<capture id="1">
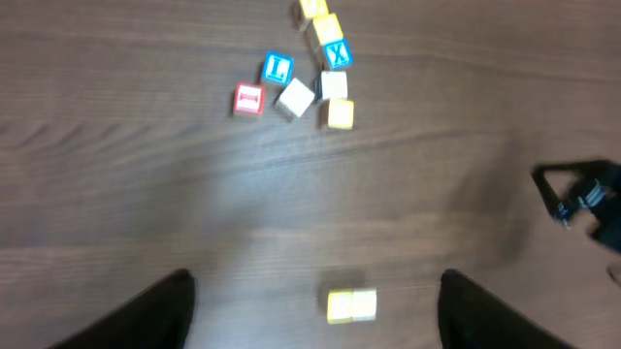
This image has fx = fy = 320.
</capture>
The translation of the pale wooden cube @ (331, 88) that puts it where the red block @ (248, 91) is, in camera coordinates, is 0.09 m left, 0.01 m down and 0.03 m back.
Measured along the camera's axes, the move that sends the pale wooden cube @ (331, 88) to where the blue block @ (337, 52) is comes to 0.01 m right, 0.04 m up and 0.00 m forward.
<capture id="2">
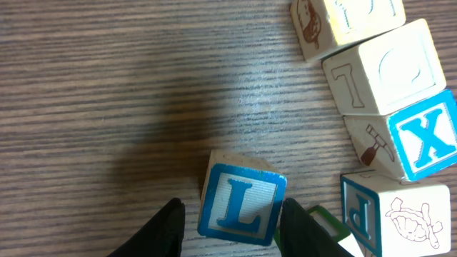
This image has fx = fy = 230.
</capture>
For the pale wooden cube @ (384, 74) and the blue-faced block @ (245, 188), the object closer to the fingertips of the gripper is the blue-faced block.
